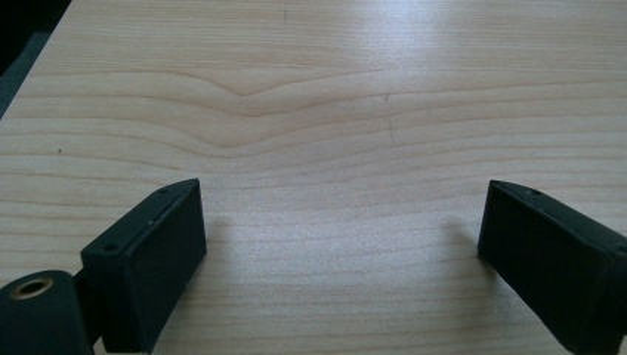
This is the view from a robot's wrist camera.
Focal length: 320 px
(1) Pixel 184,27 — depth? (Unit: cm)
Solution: Approx. 15.9 cm.
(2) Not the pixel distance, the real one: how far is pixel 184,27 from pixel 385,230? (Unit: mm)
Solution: Approx. 138 mm.
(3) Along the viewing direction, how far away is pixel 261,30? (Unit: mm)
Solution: Approx. 158 mm.
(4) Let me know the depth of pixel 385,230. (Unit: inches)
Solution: Approx. 4.5 in.
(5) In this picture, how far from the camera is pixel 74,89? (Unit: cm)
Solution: Approx. 14.3 cm.
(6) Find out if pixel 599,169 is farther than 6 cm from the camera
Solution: Yes.
